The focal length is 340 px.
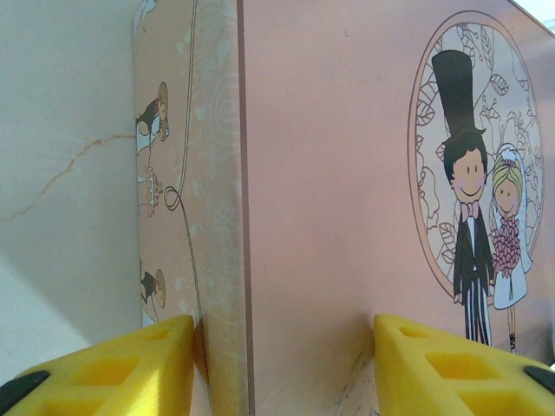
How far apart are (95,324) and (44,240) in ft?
0.119

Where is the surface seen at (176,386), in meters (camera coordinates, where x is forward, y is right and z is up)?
(0.076, -0.023, -0.040)

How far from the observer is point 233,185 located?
2.98 inches

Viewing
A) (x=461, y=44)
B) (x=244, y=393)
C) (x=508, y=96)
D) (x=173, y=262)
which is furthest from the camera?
(x=508, y=96)

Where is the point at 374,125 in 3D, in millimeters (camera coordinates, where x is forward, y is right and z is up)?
(101, 28, 24)

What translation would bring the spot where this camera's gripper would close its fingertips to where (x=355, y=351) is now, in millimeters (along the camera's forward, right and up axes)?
(0, 20, -5)

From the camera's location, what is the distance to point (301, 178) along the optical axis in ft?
0.280

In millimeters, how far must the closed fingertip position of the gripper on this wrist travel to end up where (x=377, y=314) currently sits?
28

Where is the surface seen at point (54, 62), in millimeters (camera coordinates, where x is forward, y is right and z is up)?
(121, -81, 52)

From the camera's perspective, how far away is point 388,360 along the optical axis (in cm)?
7.8

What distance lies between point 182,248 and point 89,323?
0.199 ft

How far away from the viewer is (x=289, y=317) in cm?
8.1

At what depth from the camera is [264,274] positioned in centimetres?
7.8

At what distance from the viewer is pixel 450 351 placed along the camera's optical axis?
7.0 centimetres

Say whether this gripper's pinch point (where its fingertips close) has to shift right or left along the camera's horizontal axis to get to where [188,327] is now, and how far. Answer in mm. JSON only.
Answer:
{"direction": "left", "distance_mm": 24}

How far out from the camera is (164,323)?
0.281 ft

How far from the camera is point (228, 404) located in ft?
0.255

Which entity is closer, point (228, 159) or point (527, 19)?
point (228, 159)

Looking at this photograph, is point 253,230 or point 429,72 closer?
point 253,230

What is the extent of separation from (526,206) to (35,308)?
8.29 inches

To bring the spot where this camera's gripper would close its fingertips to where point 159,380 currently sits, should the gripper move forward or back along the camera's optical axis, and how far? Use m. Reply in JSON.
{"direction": "back", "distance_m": 0.027}

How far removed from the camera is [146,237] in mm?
126

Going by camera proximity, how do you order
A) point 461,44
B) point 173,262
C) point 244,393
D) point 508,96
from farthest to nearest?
point 508,96
point 461,44
point 173,262
point 244,393

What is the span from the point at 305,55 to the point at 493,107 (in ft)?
0.332

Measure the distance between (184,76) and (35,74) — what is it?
0.064 metres

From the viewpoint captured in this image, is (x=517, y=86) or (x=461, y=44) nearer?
(x=461, y=44)

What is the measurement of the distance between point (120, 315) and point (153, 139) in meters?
0.070
